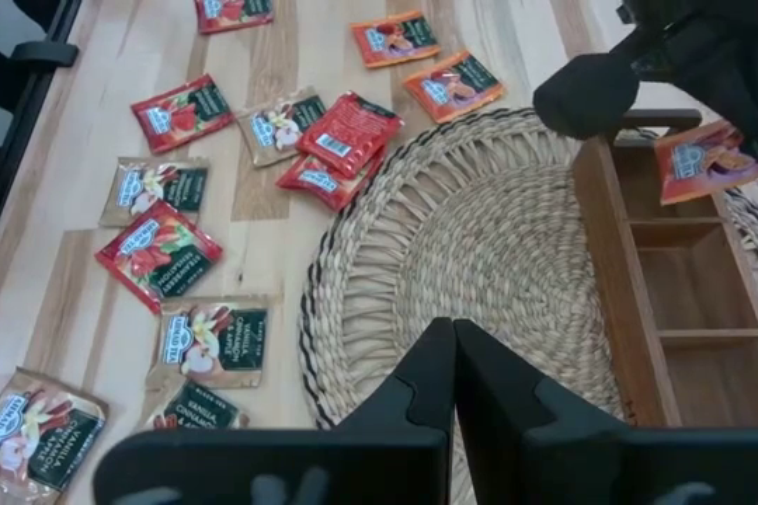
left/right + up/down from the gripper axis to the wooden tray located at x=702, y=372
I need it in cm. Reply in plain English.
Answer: To line the gripper up with the wooden tray located at x=702, y=372 in its own frame, it should move 18.3 centimetres to the right and 12.1 centimetres down.
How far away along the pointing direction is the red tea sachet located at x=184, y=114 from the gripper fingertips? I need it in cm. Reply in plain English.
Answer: Close to 32.4 centimetres.
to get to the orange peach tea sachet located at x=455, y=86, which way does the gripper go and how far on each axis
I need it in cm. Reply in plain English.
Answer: It needs 3.1 centimetres to the right, 5.6 centimetres up and 35.7 centimetres forward.
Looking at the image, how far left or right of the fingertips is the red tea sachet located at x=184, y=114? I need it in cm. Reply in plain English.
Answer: 21.1 centimetres to the left, roughly.
